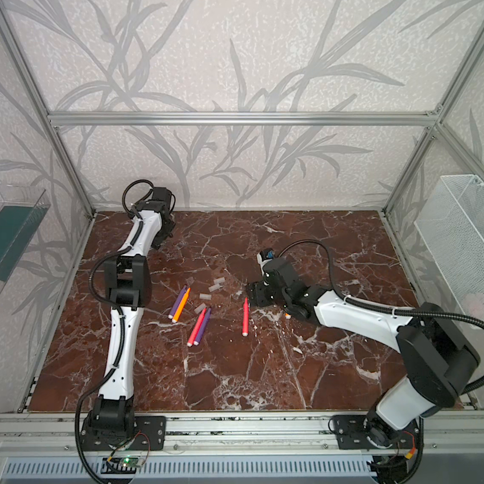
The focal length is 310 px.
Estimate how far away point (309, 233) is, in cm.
117.3
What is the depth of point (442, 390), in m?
0.45
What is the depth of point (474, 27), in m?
0.80
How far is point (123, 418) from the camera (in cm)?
65.3
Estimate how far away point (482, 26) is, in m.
0.79
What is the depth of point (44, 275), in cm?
99.2
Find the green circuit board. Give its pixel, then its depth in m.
(133, 462), 0.711 m
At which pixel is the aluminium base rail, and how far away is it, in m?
(12, 433), 0.766 m
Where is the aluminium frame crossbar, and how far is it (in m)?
(419, 119), 0.969 m
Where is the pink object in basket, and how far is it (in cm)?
(478, 309), 73.6 cm
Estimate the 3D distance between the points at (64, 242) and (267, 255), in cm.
74.8
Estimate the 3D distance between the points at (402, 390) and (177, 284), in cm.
67.3
